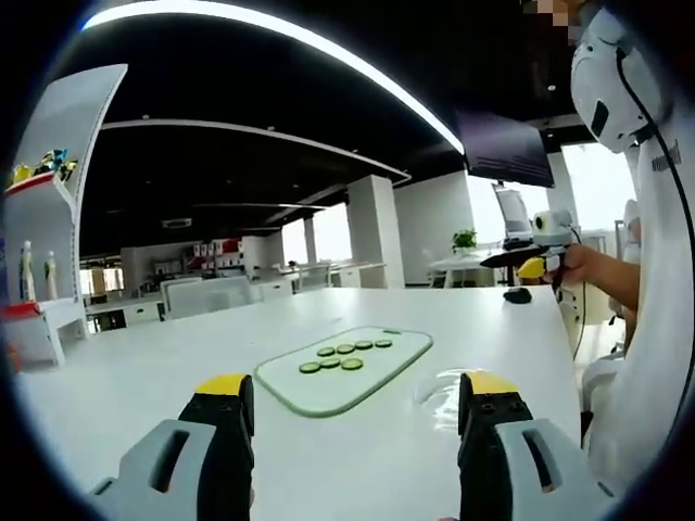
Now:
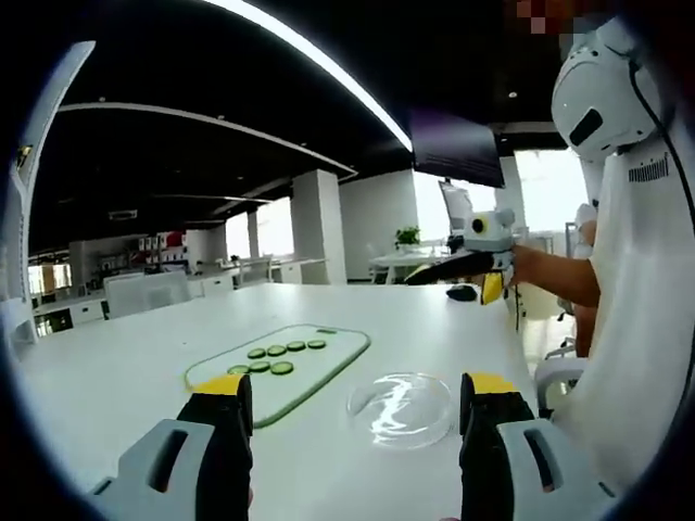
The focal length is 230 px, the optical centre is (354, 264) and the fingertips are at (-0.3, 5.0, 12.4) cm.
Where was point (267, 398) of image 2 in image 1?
[336, 391]
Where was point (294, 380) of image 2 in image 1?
[362, 375]
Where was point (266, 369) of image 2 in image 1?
[336, 365]
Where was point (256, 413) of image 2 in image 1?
[323, 404]
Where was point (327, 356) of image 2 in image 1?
[394, 354]
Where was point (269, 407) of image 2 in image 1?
[338, 399]
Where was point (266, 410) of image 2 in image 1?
[335, 402]
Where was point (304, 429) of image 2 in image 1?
[372, 417]
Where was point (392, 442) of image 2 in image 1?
[452, 428]
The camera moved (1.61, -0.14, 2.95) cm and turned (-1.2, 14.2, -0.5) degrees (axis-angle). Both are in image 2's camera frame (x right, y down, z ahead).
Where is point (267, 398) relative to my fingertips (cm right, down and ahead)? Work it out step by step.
Match in image 1: (336, 391)
Lens distortion: too large to triangulate
Estimated depth ≈ 21.8 cm
Right of the camera ≈ -10.0 cm
Down from the camera ≈ 15.5 cm
From the fingertips = (right, down, depth) - fingertips = (-10.0, 15.5, 21.8) - (-0.3, 5.0, 12.4) = (-9.7, 10.5, 9.4) cm
Between the fingers? no
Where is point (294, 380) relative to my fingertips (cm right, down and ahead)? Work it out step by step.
Match in image 1: (362, 375)
Lens distortion: too large to triangulate
Estimated depth ≈ 26.2 cm
Right of the camera ≈ -7.7 cm
Down from the camera ≈ 14.9 cm
From the fingertips = (right, down, depth) - fingertips = (-7.7, 14.9, 26.2) - (-0.3, 5.0, 12.4) = (-7.4, 9.9, 13.8) cm
Between the fingers? no
